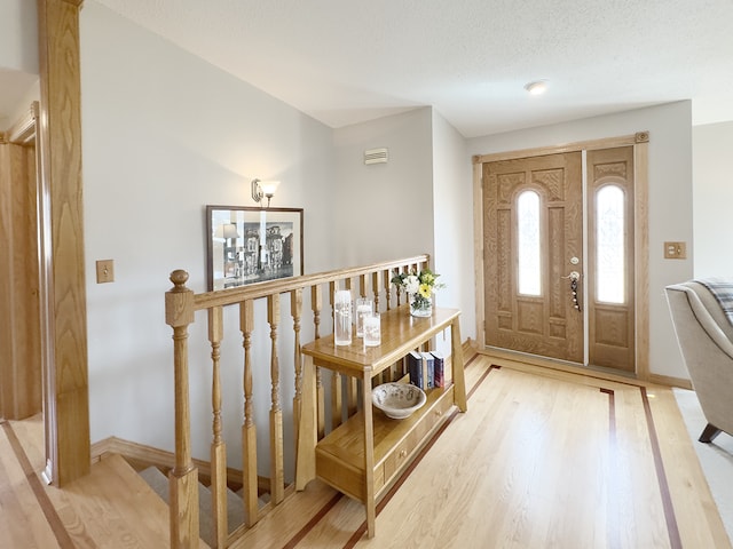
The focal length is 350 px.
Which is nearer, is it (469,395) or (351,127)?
(469,395)

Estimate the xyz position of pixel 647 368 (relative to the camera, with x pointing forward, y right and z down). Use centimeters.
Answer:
(303, 241, 81)

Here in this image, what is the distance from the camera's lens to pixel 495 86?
8.57ft

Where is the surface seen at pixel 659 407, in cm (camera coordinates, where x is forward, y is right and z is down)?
(258, 213, 97)

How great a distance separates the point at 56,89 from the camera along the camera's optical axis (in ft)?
5.89

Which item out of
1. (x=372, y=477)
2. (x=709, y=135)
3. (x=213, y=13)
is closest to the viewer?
(x=372, y=477)

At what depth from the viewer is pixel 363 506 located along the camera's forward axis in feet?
5.52

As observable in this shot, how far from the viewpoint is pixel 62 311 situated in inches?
72.1

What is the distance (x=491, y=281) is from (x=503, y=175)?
111cm

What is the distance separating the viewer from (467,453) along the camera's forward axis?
6.77 feet

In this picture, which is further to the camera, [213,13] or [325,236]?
[325,236]

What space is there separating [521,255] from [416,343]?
2194 mm

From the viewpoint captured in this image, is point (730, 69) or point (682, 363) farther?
point (682, 363)

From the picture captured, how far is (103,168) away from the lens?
81.0 inches

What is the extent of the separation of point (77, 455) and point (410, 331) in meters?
1.90

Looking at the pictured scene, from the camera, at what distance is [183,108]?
2475 mm

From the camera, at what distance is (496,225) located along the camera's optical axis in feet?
12.1

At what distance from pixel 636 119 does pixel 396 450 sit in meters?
3.27

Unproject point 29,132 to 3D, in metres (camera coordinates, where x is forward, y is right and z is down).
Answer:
(2.12, -2.02, -0.86)

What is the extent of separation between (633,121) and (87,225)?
4085mm

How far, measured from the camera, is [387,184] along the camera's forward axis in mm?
3305

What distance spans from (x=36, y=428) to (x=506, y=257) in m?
4.08

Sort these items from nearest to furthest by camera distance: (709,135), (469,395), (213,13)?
(213,13) < (469,395) < (709,135)
